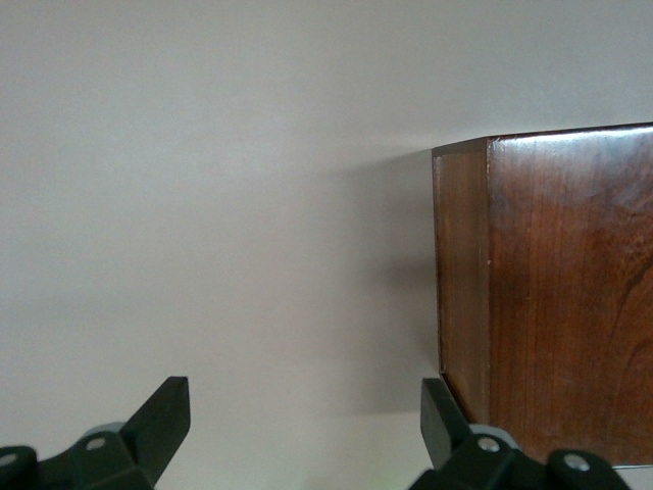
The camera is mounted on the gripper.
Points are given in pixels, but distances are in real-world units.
Going straight from the point at x=383, y=376 to the point at x=108, y=422 covers 0.457 m.
Going straight from the point at x=239, y=212 to the point at x=176, y=439 covers 0.460 m.
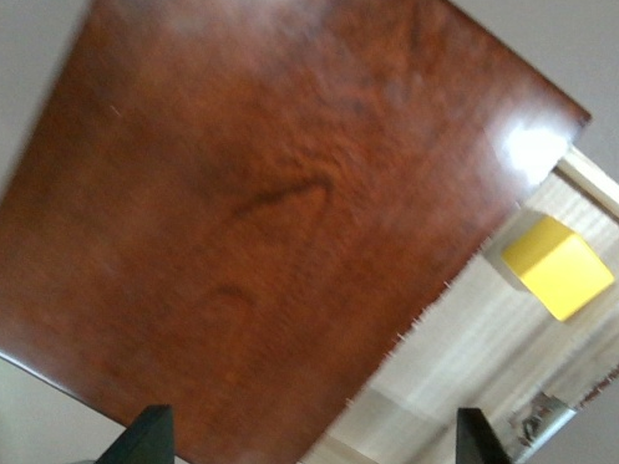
Going straight from the point at x=187, y=152 to the point at x=186, y=166 covers 0.008 m.
Going straight from the point at x=508, y=376 to the point at x=341, y=363 covers 0.172 m.
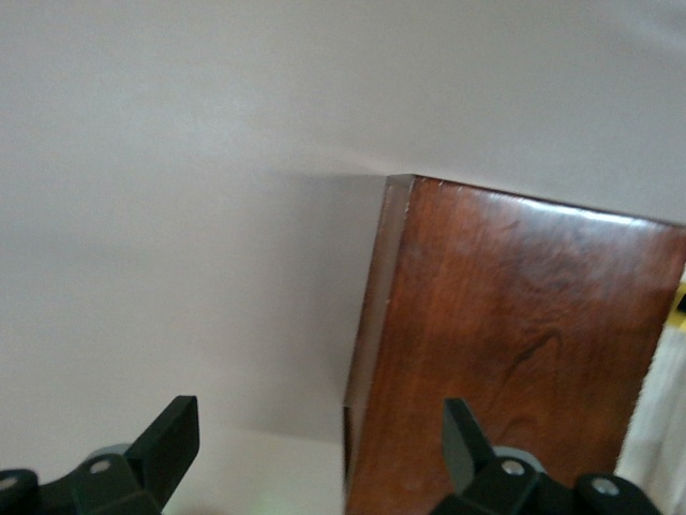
Going straight from the point at x=660, y=466 to the point at x=496, y=391 covers 0.292 m.
Going straight from the point at x=591, y=37 to the point at x=445, y=166 covers 0.244 m.
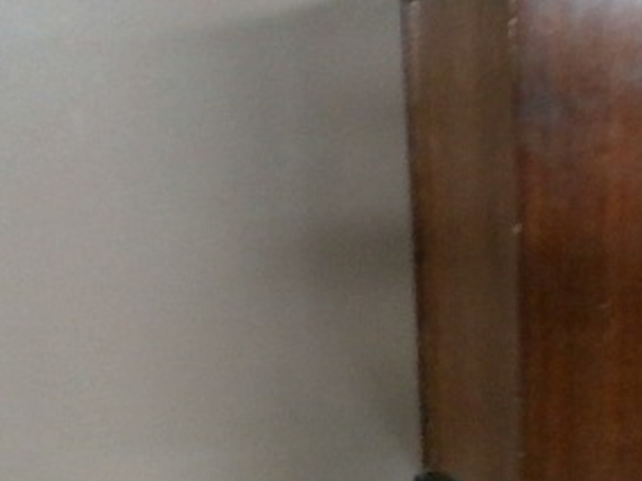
Going straight from the point at x=638, y=145 to the point at x=181, y=380 covers 0.351 m.
Going straight from the point at x=473, y=86 to the point at x=129, y=217 covers 0.258 m.
